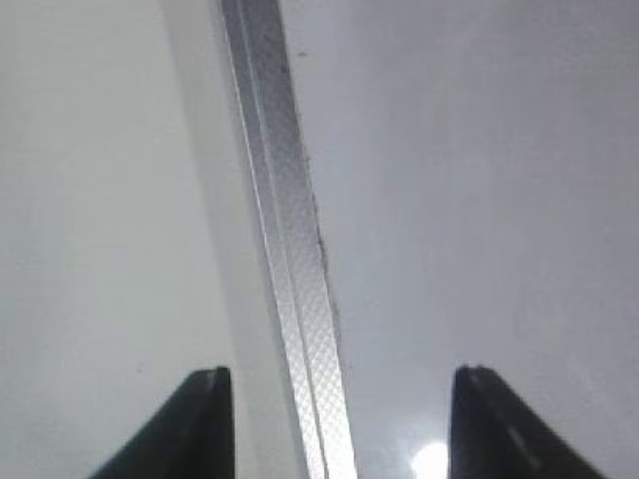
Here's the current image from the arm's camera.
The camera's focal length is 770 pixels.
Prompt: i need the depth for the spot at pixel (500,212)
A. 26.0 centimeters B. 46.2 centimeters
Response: A. 26.0 centimeters

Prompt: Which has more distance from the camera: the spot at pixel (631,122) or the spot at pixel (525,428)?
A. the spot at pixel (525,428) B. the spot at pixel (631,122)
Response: B. the spot at pixel (631,122)

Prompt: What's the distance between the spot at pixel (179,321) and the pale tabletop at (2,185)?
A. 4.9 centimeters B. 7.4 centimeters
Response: B. 7.4 centimeters

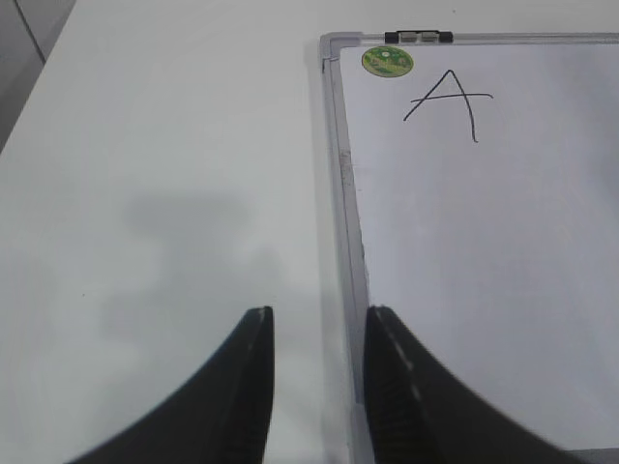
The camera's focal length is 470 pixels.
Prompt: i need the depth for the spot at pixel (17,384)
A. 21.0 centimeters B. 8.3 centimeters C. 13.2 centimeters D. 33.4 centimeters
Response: A. 21.0 centimeters

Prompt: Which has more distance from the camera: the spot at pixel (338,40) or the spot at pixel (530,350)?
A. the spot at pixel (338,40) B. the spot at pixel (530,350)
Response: A. the spot at pixel (338,40)

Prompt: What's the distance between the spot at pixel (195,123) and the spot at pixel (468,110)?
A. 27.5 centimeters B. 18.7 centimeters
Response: B. 18.7 centimeters

